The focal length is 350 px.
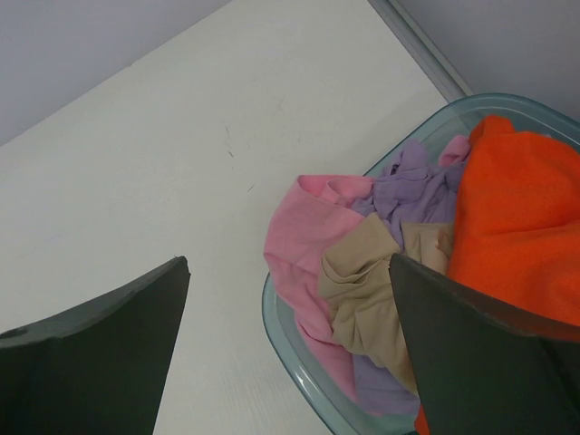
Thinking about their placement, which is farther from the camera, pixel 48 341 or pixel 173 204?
pixel 173 204

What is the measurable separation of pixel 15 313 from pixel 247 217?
403mm

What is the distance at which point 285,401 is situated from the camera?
401mm

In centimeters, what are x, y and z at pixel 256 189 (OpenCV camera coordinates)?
(-4.7, -4.5, 49.0)

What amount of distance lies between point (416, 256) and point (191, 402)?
1.057 feet

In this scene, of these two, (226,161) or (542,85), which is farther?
(226,161)

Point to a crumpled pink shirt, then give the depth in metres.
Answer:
[304,236], 0.341 metres

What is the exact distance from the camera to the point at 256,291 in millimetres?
448

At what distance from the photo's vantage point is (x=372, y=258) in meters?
0.330

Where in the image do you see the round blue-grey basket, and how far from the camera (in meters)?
(290,358), 0.342 meters

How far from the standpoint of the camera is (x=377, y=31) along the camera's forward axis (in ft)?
1.690

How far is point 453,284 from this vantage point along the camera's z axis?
0.349 ft

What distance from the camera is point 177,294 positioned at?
5.33 inches

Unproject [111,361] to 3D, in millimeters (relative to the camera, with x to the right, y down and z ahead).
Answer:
(-44, 34, 86)

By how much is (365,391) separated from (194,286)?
0.253 m

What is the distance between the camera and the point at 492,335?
2.93 inches

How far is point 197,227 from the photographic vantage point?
498mm

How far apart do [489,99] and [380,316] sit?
0.956ft

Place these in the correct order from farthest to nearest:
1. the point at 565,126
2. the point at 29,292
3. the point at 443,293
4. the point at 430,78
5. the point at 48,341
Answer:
the point at 29,292 > the point at 430,78 > the point at 565,126 > the point at 443,293 > the point at 48,341
